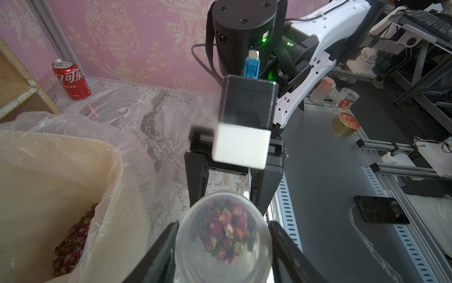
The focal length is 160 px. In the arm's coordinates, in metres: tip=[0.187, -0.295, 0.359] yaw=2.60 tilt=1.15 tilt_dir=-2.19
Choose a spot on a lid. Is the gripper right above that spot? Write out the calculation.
Lid: at (223, 235)
Going straight down, the gripper lands at: (224, 228)
Offset right in the picture ~ -0.001 m
Offset up in the picture ~ -0.004 m
Picture right, in the arm's axes = (cos(yaw), sin(yaw)) = (cos(2.60), sin(2.60)) = (-0.857, 0.516)
Picture up, in the arm's axes = (-sin(yaw), cos(yaw)) = (-0.516, -0.857)
Move = offset right * picture right + offset up * picture up = -0.001 * (-0.857, 0.516) + (-0.004) * (-0.516, -0.857) = (0.003, 0.003) m
Target = tip + move = (0.187, -0.295) + (0.003, 0.003) = (0.190, -0.292) m
Length of the move = sqrt(0.003**2 + 0.003**2) = 0.004 m
Lined up (within 0.02 m)? 0.004 < 0.02, so yes
